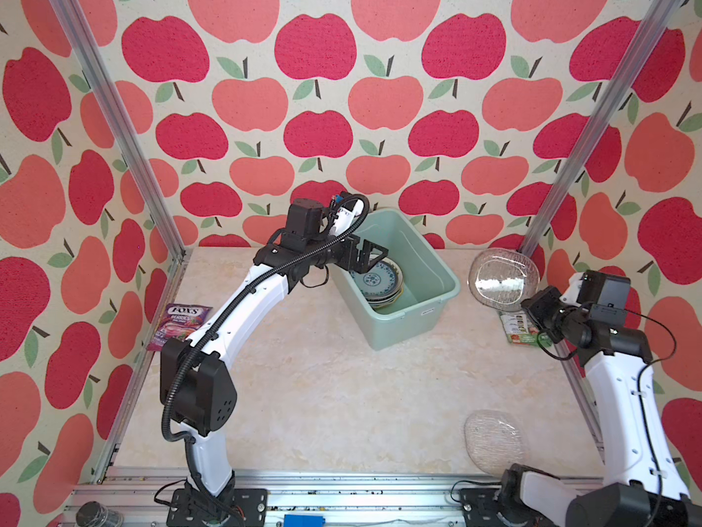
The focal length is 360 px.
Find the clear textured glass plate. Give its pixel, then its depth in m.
(476, 432), 0.854 m
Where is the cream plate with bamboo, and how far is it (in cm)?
(394, 298), 107.3 cm
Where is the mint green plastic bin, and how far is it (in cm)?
(429, 281), 98.7 cm
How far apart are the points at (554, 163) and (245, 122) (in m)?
0.86
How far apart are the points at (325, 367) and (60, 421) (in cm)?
58.5
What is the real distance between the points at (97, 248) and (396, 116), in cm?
80.8
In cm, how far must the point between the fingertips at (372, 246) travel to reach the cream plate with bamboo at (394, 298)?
31.5
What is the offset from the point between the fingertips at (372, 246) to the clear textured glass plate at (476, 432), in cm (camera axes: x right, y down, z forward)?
25.2, 43.1, 5.4
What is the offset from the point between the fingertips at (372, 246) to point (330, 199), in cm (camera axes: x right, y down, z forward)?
-9.2, -7.9, -10.5
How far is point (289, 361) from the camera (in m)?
0.97
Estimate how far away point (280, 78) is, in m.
0.87
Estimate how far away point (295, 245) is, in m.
0.65
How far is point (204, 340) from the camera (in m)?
0.50
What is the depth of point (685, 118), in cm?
70.3
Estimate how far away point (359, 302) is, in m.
0.87
